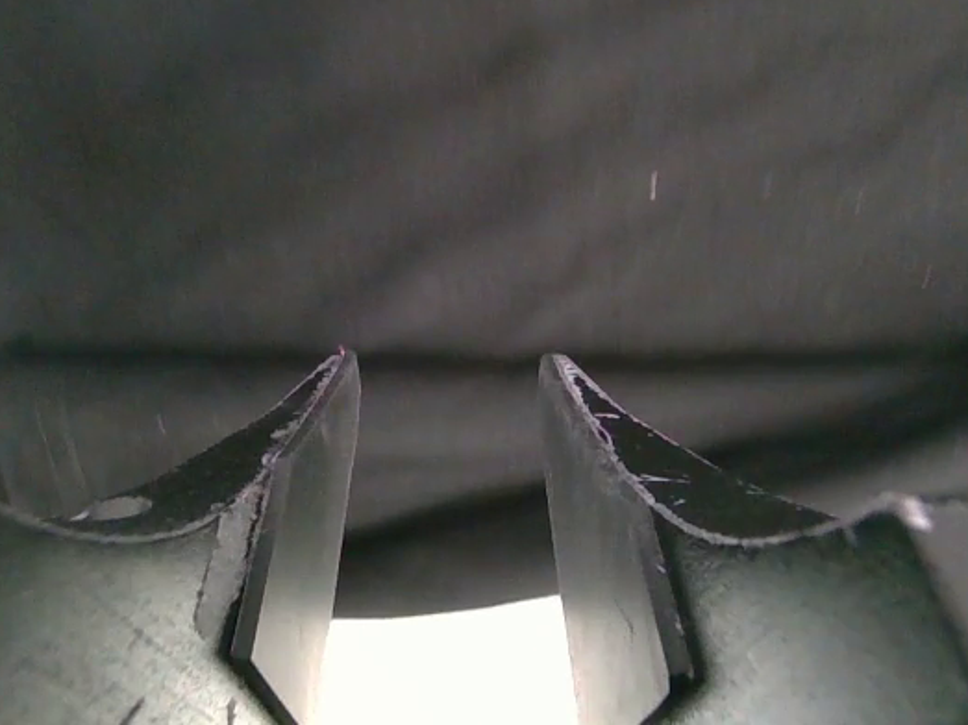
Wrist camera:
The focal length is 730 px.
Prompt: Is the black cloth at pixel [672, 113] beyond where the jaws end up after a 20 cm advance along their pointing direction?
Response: No

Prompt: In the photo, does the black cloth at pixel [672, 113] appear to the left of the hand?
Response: No

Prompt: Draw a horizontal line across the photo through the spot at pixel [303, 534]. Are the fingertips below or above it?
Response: Above

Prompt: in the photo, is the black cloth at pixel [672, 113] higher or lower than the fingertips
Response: Higher

